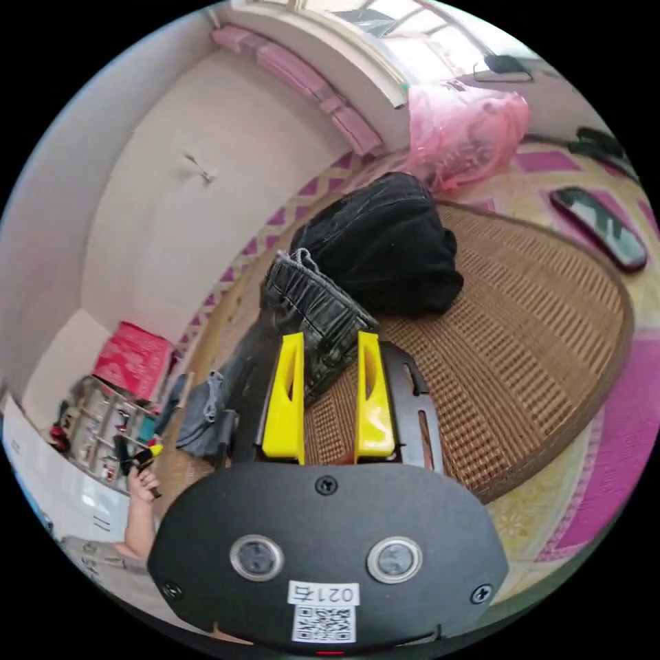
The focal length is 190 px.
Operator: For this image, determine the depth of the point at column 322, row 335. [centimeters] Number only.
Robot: 29.2
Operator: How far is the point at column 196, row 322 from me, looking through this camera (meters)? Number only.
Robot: 2.048
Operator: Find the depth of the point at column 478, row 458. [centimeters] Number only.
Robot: 12.0
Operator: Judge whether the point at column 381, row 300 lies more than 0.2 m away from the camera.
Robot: yes
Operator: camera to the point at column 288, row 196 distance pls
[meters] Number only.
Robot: 1.411
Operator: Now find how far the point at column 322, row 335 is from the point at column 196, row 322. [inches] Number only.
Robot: 95.1
